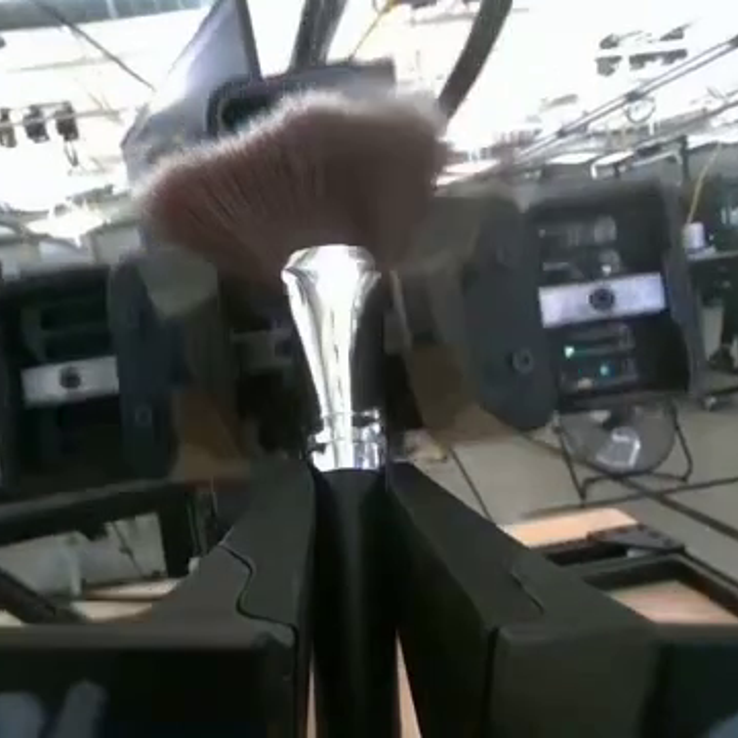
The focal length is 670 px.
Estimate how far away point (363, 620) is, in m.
0.092
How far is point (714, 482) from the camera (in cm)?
298.1
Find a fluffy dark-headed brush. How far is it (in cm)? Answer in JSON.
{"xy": [320, 177], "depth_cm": 12.3}
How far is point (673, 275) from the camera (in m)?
0.164
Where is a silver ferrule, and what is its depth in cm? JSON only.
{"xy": [331, 275], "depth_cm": 11.8}
